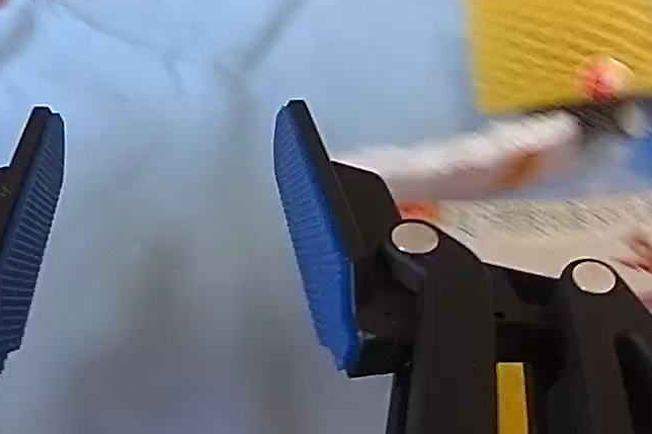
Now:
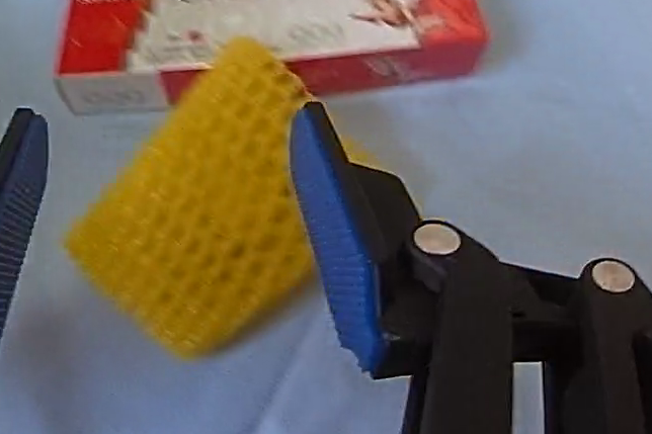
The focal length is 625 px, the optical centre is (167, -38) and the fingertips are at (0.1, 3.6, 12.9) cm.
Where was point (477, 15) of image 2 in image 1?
out of view
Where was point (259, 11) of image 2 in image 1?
[538, 249]
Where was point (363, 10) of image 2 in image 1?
[625, 254]
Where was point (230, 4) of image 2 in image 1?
[512, 240]
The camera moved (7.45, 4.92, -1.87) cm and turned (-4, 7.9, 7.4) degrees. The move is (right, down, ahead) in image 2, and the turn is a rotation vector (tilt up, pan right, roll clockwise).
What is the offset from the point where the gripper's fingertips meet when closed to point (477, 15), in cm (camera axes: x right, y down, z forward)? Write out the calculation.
In image 1: out of view, so can't triangulate
Depth by eye ≈ 17.7 cm
Right of the camera ≈ 9.7 cm
Down from the camera ≈ 1.7 cm
From the fingertips = (right, down, depth) − fingertips = (9.7, 1.7, 17.7) − (0.1, 3.6, 12.9) = (9.6, -1.9, 4.8) cm
Between the fingers? no
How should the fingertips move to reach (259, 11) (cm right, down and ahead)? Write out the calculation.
In image 1: (538, 249)
Lens distortion: too large to triangulate
Depth by eye ≈ 19.4 cm
Right of the camera = (x − centre x) × depth ÷ focal length = (259 − 167) × 19.4 ÷ 625 = 2.9 cm
Down from the camera = (y − centre y) × depth ÷ focal length = (11 − (-38)) × 19.4 ÷ 625 = 1.5 cm
From the fingertips = (right, down, depth) − fingertips = (2.9, 1.5, 19.4) − (0.1, 3.6, 12.9) = (2.8, -2.1, 6.5) cm
Between the fingers? no
